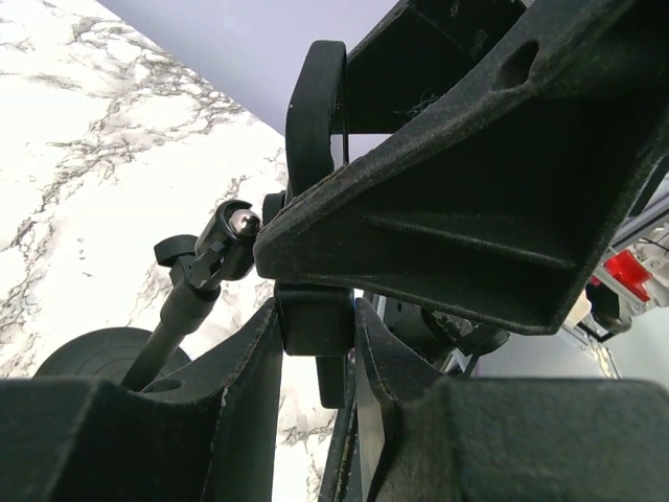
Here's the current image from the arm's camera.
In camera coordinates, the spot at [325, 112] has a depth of 103 mm.
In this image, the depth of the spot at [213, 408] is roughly 60 mm.
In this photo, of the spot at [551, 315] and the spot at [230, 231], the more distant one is the spot at [230, 231].
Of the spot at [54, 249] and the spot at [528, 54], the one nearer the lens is the spot at [528, 54].
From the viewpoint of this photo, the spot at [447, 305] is 106 mm away.
